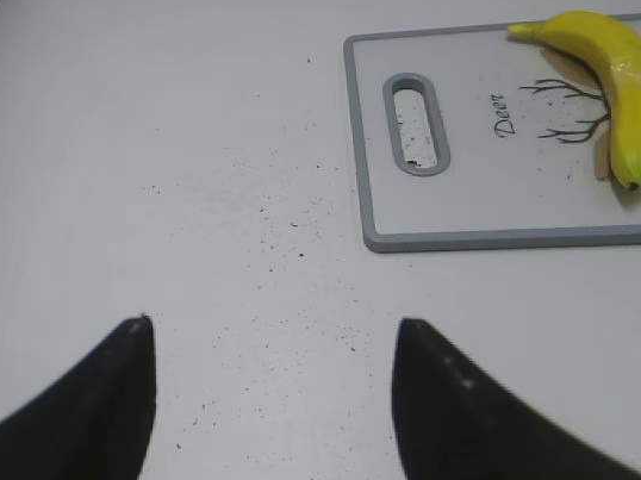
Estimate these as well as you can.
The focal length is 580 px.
Query: I'm aiming for the board located at (373, 151): left or right from here?
Result: right
Query: How far ahead along the tool axis is the board located at (373, 151) from the TCP? Give it in mm. No need to be exact. Digits only.
Result: 322
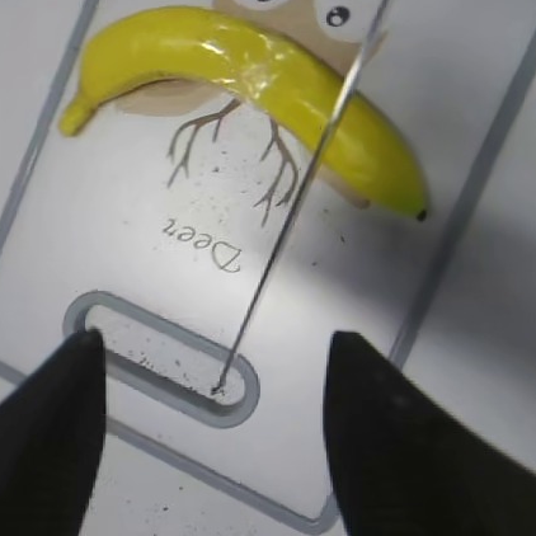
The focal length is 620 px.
Query: I'm aiming for the plastic banana located at (257, 79): left or right from here?
Result: right
Query: How far ahead along the tool axis is the plastic banana located at (257, 79) from the TCP? Give it in mm. No need to be exact. Digits only.
Result: 184
